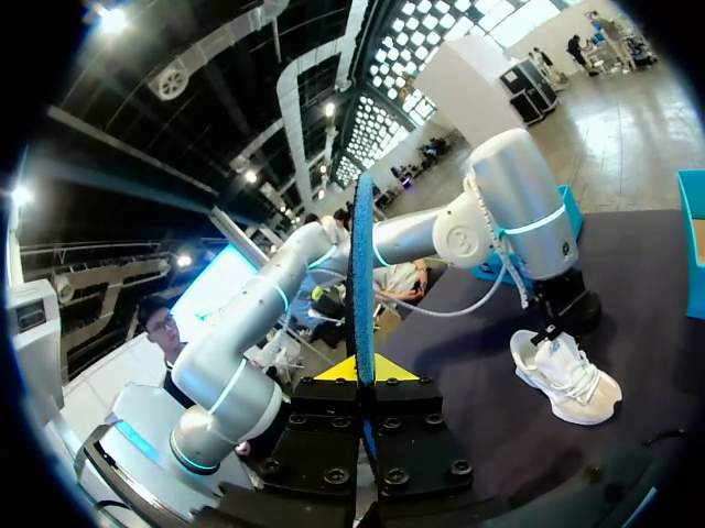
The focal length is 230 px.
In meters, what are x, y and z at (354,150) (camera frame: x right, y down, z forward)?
(-0.495, -4.187, 7.296)

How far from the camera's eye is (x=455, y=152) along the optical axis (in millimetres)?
6230

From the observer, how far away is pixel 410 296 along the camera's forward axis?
5.043ft

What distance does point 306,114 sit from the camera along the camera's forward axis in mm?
5505

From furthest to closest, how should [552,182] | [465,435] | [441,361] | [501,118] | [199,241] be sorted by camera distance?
1. [199,241]
2. [501,118]
3. [441,361]
4. [465,435]
5. [552,182]

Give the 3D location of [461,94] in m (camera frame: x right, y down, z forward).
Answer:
(2.193, -4.186, 3.990)

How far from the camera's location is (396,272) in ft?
5.45

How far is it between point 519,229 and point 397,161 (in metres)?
7.73

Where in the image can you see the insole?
(361, 264)

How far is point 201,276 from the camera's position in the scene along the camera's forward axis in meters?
1.49

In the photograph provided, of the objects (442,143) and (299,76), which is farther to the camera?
(442,143)

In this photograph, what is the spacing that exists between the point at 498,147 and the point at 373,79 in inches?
296.72

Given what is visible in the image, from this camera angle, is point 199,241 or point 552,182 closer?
point 552,182

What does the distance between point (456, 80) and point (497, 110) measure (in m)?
1.18

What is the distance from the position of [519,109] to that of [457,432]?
6.03m

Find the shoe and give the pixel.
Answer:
[567,375]

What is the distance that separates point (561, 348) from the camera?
24.3 cm

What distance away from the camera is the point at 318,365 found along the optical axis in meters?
3.54

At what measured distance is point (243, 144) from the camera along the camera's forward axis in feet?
16.11
